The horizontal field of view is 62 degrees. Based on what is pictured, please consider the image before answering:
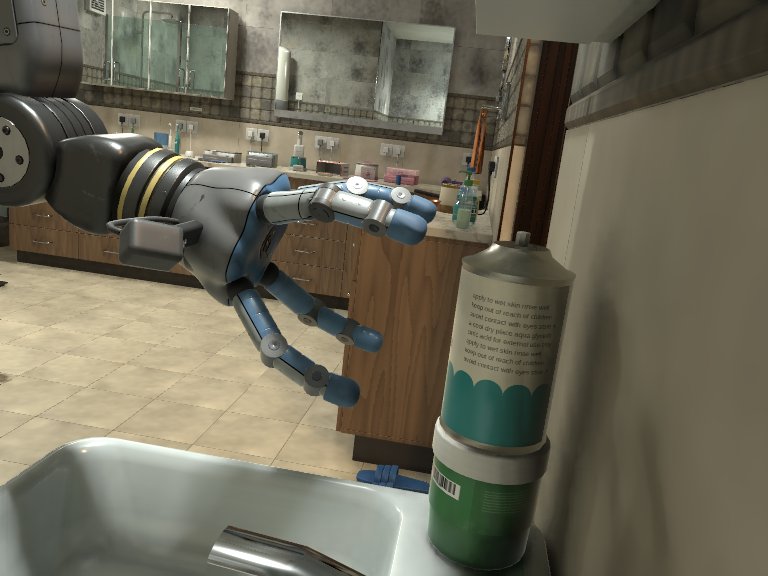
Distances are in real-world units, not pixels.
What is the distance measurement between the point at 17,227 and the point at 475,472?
4.79 meters

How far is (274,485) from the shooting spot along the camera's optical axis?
45.7 cm

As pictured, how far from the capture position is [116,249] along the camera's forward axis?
4289 millimetres

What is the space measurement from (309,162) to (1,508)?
426.7 centimetres

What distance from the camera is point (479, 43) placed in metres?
4.20

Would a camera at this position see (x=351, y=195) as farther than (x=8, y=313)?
No

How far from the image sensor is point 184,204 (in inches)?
13.81

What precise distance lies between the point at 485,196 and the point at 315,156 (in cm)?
123.3

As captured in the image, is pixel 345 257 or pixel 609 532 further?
pixel 345 257

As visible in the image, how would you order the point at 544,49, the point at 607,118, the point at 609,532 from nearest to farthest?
the point at 609,532 < the point at 607,118 < the point at 544,49

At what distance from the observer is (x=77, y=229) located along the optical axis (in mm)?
4301

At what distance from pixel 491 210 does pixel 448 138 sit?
6.135 feet

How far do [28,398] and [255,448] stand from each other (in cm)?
93.9

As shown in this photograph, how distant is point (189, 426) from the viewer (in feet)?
7.75

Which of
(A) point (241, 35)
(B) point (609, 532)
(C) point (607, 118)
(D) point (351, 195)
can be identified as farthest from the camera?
(A) point (241, 35)

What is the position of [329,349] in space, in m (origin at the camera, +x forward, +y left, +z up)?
(3.399, 0.292, -0.329)

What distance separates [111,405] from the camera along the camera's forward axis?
2459 millimetres

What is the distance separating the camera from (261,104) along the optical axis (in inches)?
176.72

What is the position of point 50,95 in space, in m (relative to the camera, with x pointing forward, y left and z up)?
(0.374, 0.197, 0.114)

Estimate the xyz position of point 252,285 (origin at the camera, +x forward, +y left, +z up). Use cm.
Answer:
(36.0, 7.5, 0.1)

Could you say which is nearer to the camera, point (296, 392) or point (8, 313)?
point (296, 392)

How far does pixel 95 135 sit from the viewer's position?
35.8cm

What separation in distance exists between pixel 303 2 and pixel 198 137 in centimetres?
120.1
